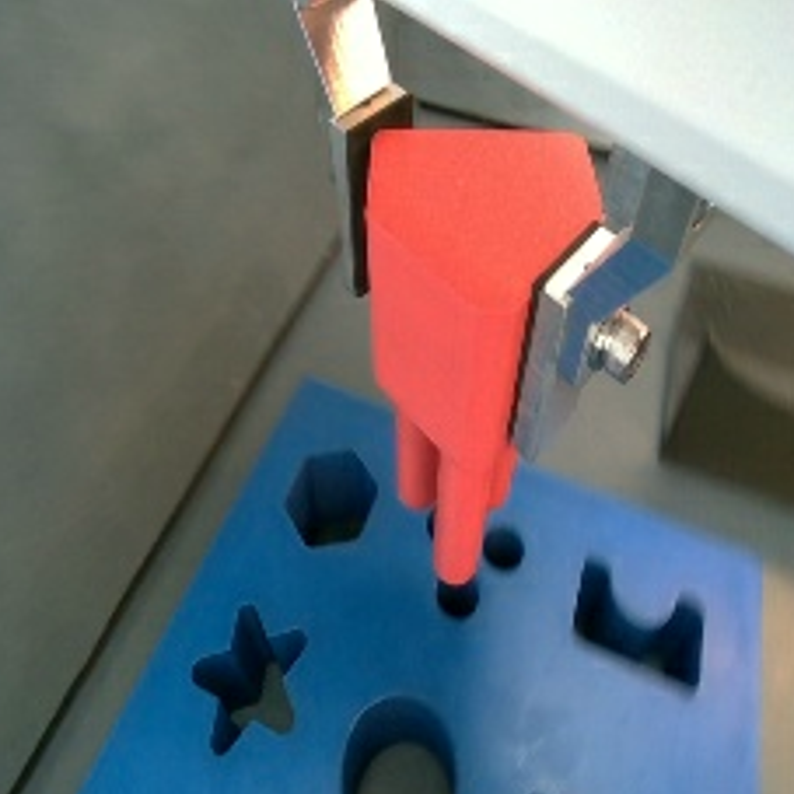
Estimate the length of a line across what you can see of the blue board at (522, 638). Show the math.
Physical size ≈ 24.5 cm
Opposite edges: (166, 638), (757, 638)
Apparent size = 757 - 166 = 591 px
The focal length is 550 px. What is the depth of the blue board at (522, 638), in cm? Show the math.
Depth = focal length * physical size / apparent size = 550 * 24.5 / 591 = 22.8 cm
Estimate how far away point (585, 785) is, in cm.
19.9
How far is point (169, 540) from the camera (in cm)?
30.8
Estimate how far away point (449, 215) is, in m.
0.125
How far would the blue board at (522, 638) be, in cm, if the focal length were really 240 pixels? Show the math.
Depth = focal length * physical size / apparent size = 240 * 24.5 / 591 = 9.9 cm
